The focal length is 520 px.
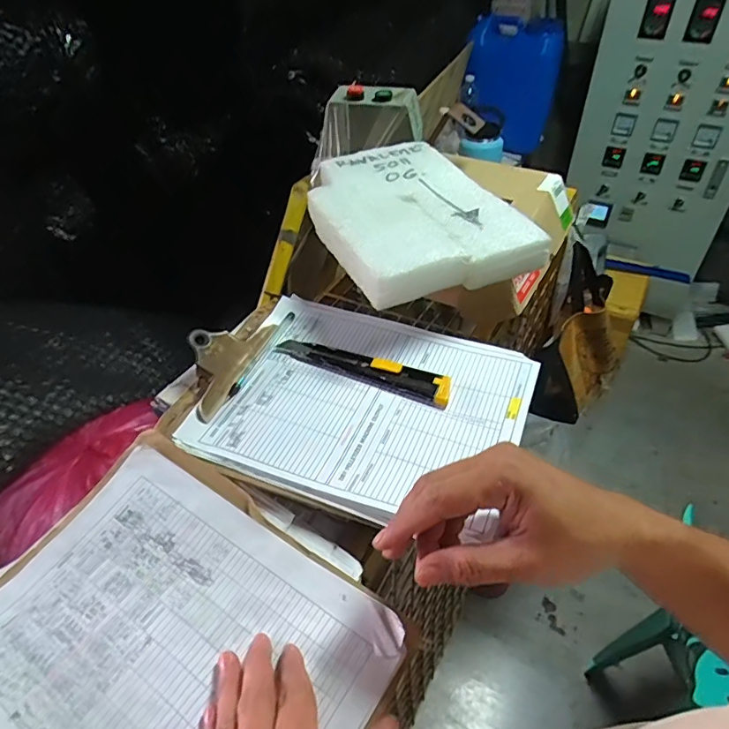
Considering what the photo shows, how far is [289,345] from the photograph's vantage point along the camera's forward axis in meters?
0.56

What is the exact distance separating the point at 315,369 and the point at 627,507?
0.31 metres

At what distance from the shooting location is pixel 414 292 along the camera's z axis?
512mm

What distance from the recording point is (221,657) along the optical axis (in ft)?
1.15

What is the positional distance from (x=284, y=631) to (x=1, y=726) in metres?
0.18

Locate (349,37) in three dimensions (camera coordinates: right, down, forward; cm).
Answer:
(-4.0, -84.2, 133.5)

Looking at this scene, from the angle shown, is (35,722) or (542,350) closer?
(35,722)

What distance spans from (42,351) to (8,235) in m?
0.51

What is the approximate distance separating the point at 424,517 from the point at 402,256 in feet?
0.91

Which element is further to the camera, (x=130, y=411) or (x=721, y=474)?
(x=721, y=474)

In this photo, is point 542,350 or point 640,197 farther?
point 640,197

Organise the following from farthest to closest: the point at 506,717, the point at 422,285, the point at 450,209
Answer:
the point at 506,717 → the point at 450,209 → the point at 422,285

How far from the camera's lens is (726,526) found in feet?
5.94

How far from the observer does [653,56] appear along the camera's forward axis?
174.0 centimetres

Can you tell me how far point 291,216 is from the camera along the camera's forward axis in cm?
91.8

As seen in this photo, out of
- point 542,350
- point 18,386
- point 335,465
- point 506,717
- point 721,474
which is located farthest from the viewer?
point 721,474

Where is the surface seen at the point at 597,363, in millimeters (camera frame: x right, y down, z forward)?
(461, -3, 1024)

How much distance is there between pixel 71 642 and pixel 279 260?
2.269 feet

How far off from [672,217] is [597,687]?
1797 mm

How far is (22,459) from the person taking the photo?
1.14 meters

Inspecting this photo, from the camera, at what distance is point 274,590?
38.8 centimetres

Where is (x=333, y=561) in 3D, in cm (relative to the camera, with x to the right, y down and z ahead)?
(-2.4, 15.4, 40.4)

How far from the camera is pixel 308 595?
384 millimetres
